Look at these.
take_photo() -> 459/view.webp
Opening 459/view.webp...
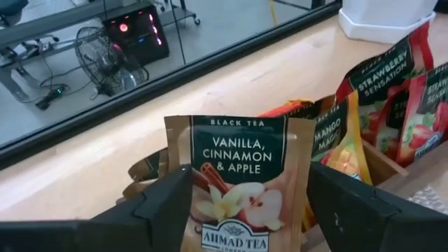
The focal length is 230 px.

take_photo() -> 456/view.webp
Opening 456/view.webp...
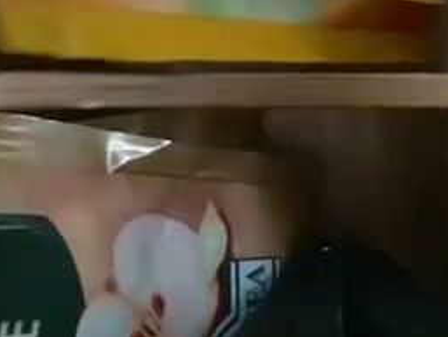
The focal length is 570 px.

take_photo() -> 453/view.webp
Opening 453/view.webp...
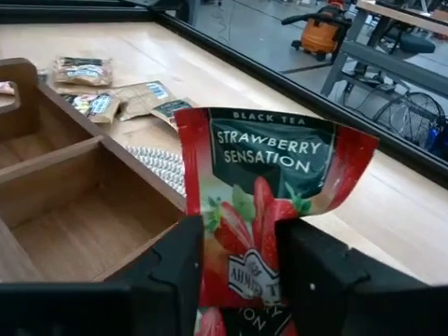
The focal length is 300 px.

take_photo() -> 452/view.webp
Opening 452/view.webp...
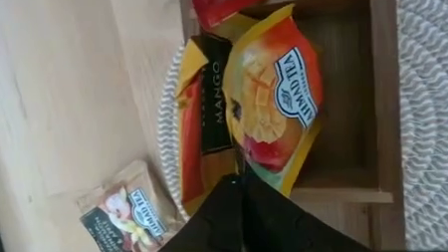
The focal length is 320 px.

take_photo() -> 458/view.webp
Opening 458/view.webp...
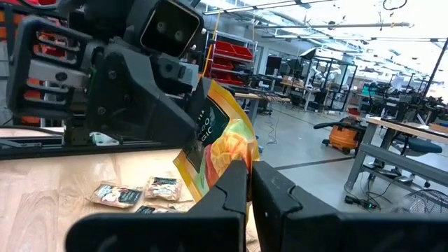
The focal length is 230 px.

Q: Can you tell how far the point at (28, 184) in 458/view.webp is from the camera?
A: Approx. 37.6 centimetres
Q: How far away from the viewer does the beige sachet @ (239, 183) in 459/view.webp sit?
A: Approx. 9.7 centimetres
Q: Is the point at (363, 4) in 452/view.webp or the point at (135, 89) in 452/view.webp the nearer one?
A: The point at (363, 4) in 452/view.webp
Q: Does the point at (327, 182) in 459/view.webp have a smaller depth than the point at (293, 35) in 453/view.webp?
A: Yes
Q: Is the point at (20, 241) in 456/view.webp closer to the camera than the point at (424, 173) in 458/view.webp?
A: Yes
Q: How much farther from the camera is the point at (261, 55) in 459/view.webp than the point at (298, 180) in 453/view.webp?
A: 28.5 centimetres
